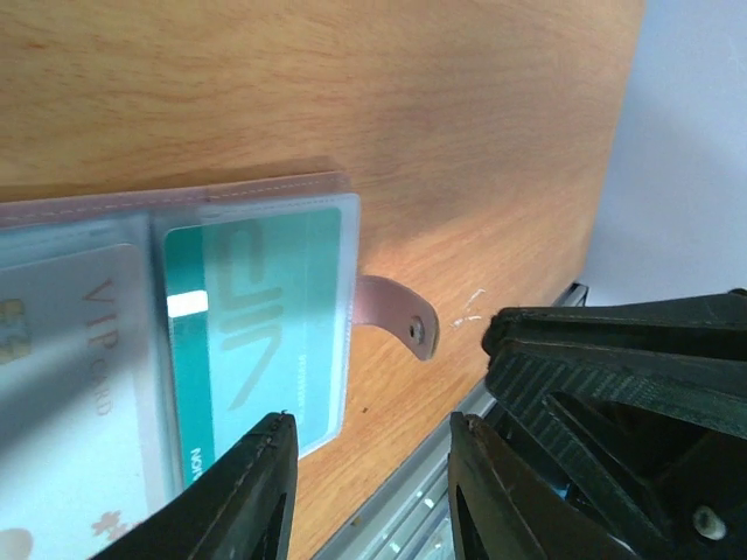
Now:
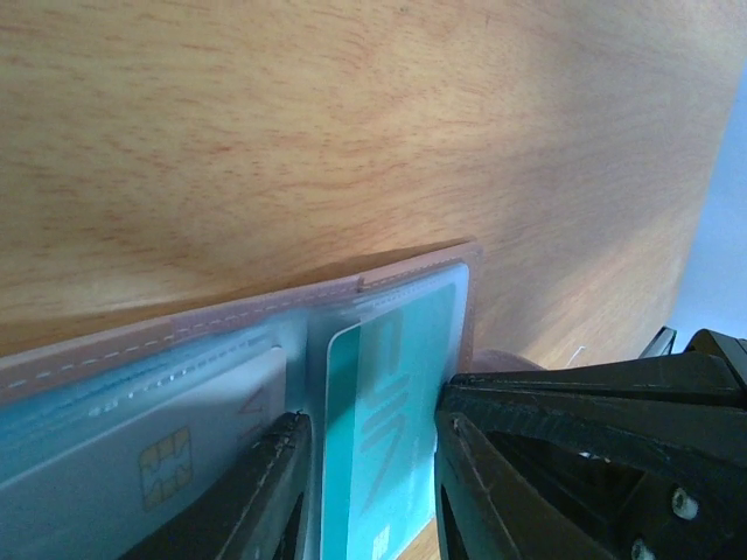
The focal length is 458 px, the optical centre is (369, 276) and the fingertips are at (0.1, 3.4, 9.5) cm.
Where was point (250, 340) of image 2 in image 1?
[90, 231]
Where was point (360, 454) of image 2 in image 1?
[221, 352]
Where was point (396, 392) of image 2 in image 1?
[264, 302]
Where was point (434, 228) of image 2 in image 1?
[293, 152]
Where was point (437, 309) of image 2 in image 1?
[312, 231]
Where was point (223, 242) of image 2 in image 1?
[49, 138]
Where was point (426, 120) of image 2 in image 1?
[272, 46]
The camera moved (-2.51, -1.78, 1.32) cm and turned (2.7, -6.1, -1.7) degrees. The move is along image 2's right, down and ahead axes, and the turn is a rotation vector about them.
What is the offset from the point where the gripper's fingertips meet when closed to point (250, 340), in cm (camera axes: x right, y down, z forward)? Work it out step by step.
In image 1: (90, 231)
Lens distortion: small
Without the rotation = (90, 231) rotated by (-2.7, 6.1, 1.7) degrees = (155, 248)
Shift in x = 155 - 250 = -95 px
Pixels from centre = 155 - 369 = -214 px
Depth = (focal length × move right - pixels from centre × move ahead) / shift = (458 × (-2.51) - (-214) × 1.32) / (-95) = (-1149.58 - (-282.48)) / (-95) = -867.1 / (-95) = 9.1 cm
Right of the camera = (x - centre x) × depth / focal length = (250 - 369) × 9.1 / 458 = -2.4 cm
Down from the camera = (y - centre y) × depth / focal length = (340 - 276) × 9.1 / 458 = 1.3 cm
Offset = (right, down, depth) - fingertips = (-2.4, 1.3, 9.1) - (0.1, 3.4, 9.5) = (-2.5, -2.1, -0.4) cm
Is that point where the fingertips would close? no
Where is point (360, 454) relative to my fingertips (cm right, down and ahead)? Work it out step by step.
In image 1: (221, 352)
Lens distortion: small
Without the rotation = (221, 352) rotated by (-2.7, 6.1, 1.7) degrees = (270, 368)
Shift in x = 270 - 360 = -90 px
Pixels from centre = 270 - 369 = -99 px
Depth = (focal length × move right - pixels from centre × move ahead) / shift = (458 × (-2.51) - (-99) × 1.32) / (-90) = (-1149.58 - (-130.68)) / (-90) = -1018.9 / (-90) = 11.3 cm
Right of the camera = (x - centre x) × depth / focal length = (360 - 369) × 11.3 / 458 = -0.2 cm
Down from the camera = (y - centre y) × depth / focal length = (454 - 276) × 11.3 / 458 = 4.4 cm
Offset = (right, down, depth) - fingertips = (-0.2, 4.4, 11.3) - (0.1, 3.4, 9.5) = (-0.3, 1.0, 1.8) cm
Is that point where the fingertips would close? maybe
